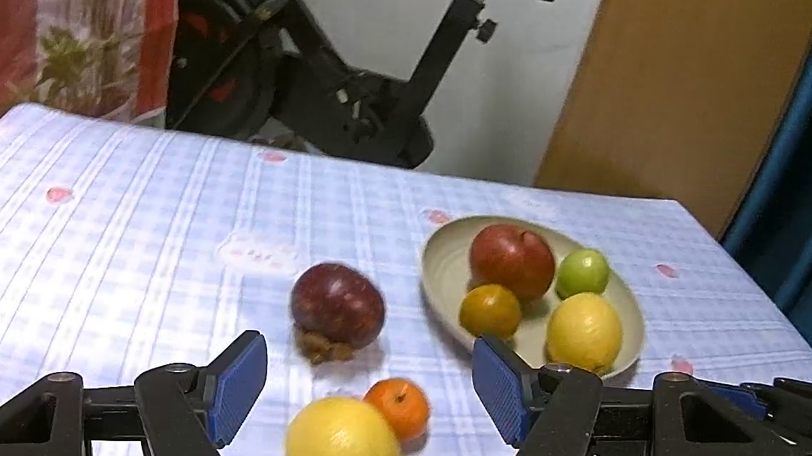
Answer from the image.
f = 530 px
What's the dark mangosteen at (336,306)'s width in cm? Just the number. 5.7
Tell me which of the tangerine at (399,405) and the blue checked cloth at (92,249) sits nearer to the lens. tangerine
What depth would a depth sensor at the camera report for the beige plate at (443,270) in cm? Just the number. 42.1
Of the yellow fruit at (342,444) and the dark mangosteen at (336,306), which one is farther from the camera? dark mangosteen
